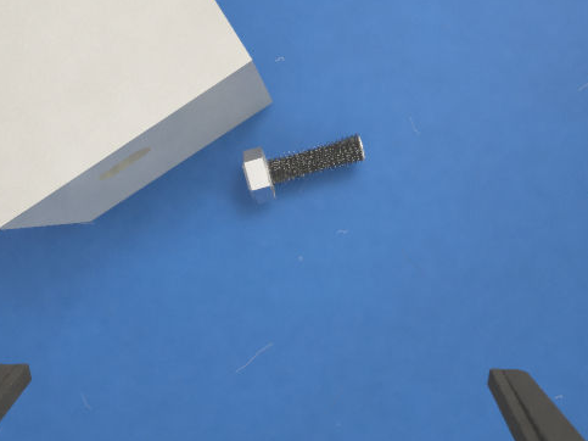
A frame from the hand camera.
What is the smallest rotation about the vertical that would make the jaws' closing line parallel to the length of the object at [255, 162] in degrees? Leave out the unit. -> 16
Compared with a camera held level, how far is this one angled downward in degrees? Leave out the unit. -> 86
